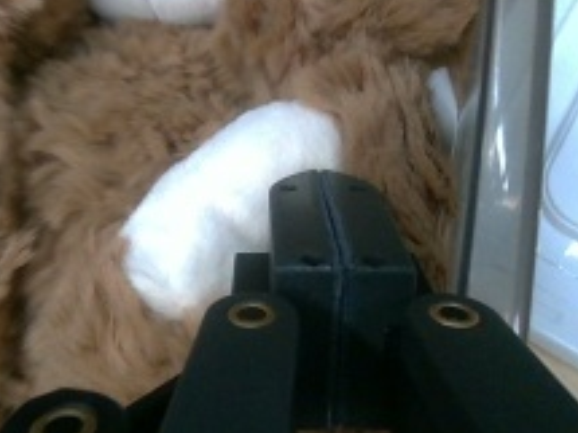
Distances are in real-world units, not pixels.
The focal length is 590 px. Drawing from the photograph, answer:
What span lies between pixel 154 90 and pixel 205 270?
0.058 m

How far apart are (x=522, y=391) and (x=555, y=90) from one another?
0.655ft

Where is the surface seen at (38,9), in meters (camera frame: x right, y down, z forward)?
(-0.057, -0.047, 0.129)

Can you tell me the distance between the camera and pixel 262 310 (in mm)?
73

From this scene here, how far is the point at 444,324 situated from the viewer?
72mm

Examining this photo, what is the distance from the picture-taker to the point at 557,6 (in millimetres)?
238

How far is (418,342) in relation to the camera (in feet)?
0.225

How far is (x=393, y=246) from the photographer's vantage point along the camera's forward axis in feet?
0.275

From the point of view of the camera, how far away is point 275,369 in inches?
2.44

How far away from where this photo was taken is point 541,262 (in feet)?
0.703

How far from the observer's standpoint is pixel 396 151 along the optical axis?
0.381 ft

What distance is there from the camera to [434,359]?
0.065 meters

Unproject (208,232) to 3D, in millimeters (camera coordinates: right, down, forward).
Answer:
(-15, 3, 107)

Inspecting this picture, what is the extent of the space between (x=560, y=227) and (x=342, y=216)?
15.4 cm

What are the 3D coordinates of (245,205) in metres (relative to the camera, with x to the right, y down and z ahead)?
(-0.008, -0.002, 0.108)

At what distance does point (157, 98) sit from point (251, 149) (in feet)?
0.136
